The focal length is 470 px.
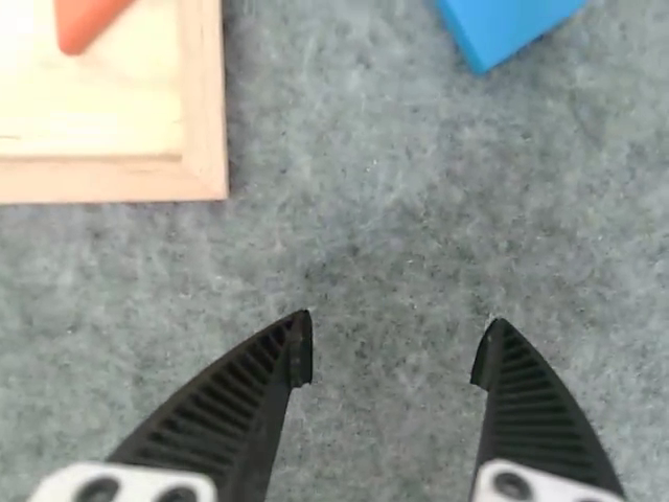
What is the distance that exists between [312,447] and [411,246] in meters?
0.07

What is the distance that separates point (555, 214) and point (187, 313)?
113mm

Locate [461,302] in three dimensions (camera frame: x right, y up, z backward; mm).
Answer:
(35, -16, -144)

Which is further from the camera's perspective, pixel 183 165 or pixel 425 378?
pixel 425 378

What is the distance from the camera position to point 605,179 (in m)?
0.15

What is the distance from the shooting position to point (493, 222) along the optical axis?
0.467ft

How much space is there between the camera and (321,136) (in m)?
0.13

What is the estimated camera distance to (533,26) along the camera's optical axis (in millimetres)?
128

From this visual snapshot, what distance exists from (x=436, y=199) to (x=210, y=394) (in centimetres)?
8.2

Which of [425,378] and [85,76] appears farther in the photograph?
[425,378]

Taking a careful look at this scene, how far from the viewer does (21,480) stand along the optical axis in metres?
0.13

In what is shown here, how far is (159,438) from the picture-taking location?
8.2cm

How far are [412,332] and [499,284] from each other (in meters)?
0.03

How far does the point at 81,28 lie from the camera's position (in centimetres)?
11.0

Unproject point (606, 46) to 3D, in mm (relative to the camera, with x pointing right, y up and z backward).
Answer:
(78, 61, -142)

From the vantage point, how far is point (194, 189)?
0.12 m

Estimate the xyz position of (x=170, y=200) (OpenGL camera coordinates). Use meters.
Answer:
(-0.044, 0.013, -0.119)

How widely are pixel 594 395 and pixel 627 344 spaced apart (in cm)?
2.0

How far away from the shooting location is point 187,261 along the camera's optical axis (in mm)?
130

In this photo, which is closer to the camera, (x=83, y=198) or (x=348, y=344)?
(x=83, y=198)

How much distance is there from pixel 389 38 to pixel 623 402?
13.8cm
